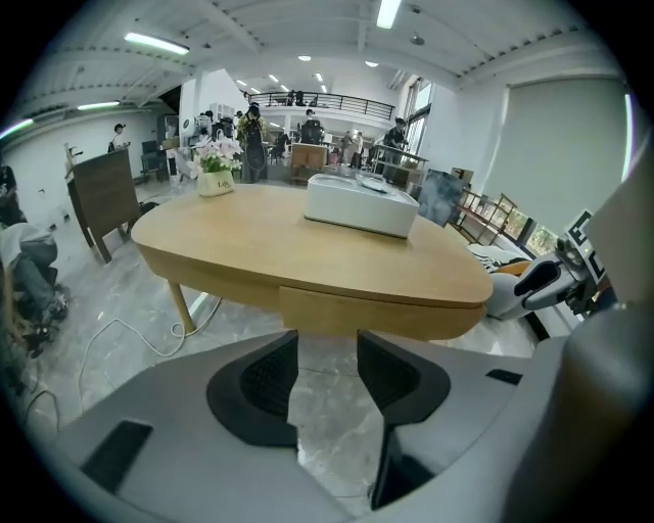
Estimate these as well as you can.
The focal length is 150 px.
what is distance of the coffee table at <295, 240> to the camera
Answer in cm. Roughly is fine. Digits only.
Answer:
28
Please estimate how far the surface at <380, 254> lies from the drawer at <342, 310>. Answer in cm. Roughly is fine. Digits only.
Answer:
13
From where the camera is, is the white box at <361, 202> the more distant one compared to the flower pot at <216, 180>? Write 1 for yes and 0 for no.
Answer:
0
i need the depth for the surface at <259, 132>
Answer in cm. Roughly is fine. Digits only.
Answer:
226
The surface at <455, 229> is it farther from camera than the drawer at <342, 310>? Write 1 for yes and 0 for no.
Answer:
1
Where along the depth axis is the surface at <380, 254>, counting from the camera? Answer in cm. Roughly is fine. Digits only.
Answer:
28
